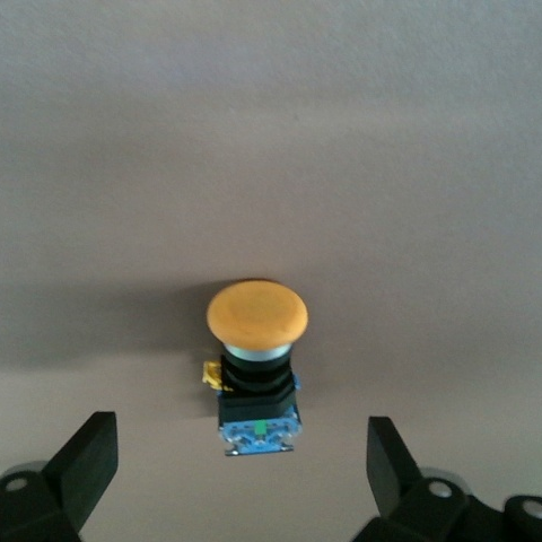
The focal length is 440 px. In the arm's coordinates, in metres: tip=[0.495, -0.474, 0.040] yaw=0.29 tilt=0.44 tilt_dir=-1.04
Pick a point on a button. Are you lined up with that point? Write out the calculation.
Button: pixel (256, 356)
Where the gripper would land: (239, 401)
Gap right in the picture ≈ 0.008 m
Gap up in the picture ≈ 0.027 m
Picture right, in the arm's axes = (cos(yaw), sin(yaw)) = (cos(0.29), sin(0.29)) = (0.958, 0.286)
Picture up, in the arm's axes = (-sin(yaw), cos(yaw)) = (-0.286, 0.958)
Move = gap right * picture right + gap up * picture up = 0.008 * (0.958, 0.286) + 0.027 * (-0.286, 0.958) = (0.000, 0.028) m
New position = tip + move = (0.495, -0.474) + (0.000, 0.028) = (0.495, -0.446) m
Distance to move = sqrt(0.000^2 + 0.028^2) = 0.028 m
Lined up (within 0.02 m)? 0.028 >= 0.02, so no
